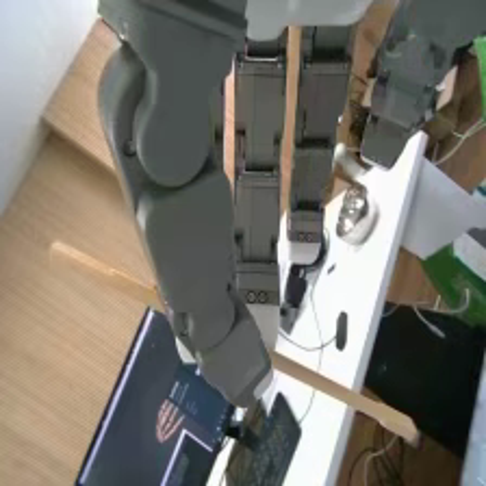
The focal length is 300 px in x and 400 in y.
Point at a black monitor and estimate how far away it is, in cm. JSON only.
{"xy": [163, 424], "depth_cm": 82.1}
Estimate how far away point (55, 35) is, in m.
2.162
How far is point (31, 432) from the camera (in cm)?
219.0
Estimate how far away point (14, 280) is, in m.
2.308
